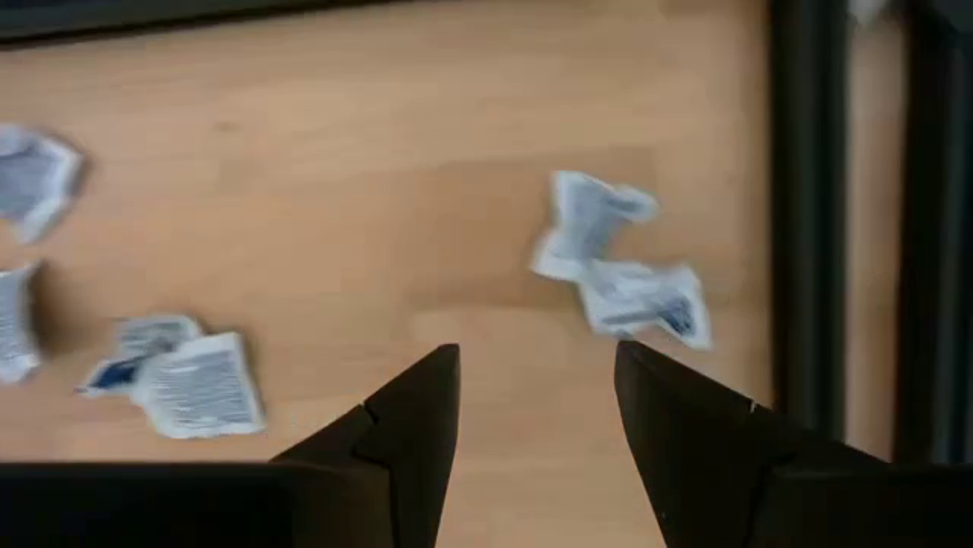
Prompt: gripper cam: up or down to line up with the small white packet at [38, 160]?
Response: up

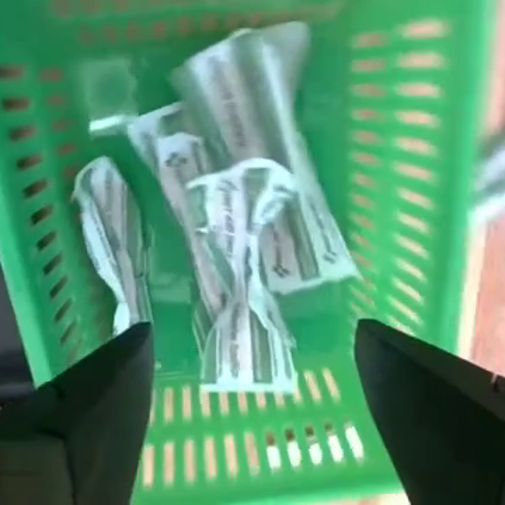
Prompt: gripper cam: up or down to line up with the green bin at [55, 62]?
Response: up

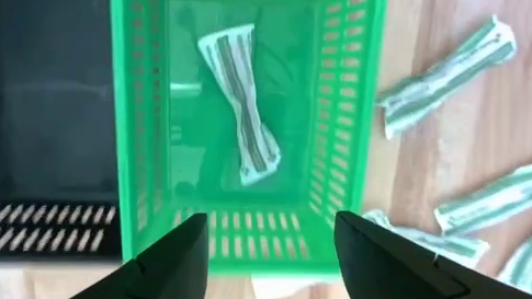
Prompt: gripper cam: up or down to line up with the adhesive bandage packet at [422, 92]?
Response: up

